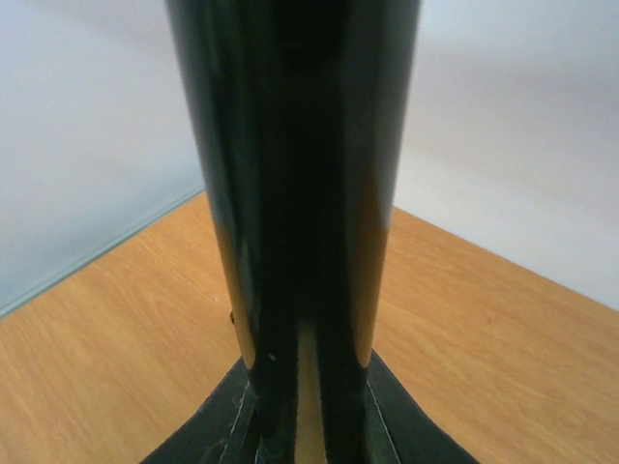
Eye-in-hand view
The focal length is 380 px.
Relative to the spot at pixel (x=463, y=341), how far back does the spot at pixel (x=95, y=299) sit?
1: 57.4 cm 2: 28.8 cm 3: 7.2 cm 4: 14.4 cm
Answer: 3
From this vantage point, how far off is the spot at pixel (x=464, y=430)?
1: 24.1 cm 2: 38.0 cm 3: 59.8 cm
Answer: 2
From this vantage point, how far off is the spot at pixel (x=36, y=104)?
1: 49.0 cm 2: 96.4 cm
Answer: 1
Which of these is closer to the viewer: the spot at pixel (x=86, y=80) or the spot at pixel (x=139, y=449)?
1: the spot at pixel (x=86, y=80) 2: the spot at pixel (x=139, y=449)
Answer: 2
i need the depth for the spot at pixel (x=86, y=357)
1: 25.5 cm 2: 45.9 cm
Answer: 2
